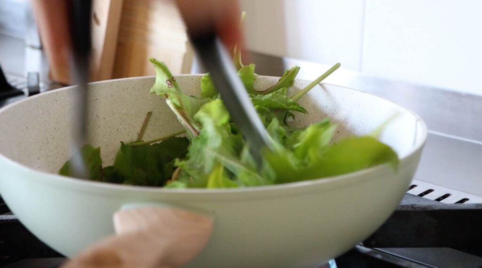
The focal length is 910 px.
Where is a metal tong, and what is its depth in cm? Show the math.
Position in the image: (231, 90)
Edges: (201, 35), (260, 161)
Size in the image = √((260 - 201)² + (161 - 35)²) = 139 px
Physical size ≈ 8.2 cm
Distance = focal length × physical size / size in the image = 910 × 8.2 / 139 = 53.7 cm
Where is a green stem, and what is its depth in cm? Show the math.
Position in the image: (156, 139)
Edges: (128, 145), (185, 131)
Size in the image = √((185 - 128)² + (145 - 131)²) = 59 px
Physical size ≈ 4.6 cm
Distance = focal length × physical size / size in the image = 910 × 4.6 / 59 = 70.9 cm
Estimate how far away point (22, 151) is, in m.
0.646
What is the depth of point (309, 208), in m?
0.512
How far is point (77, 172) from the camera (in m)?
0.688
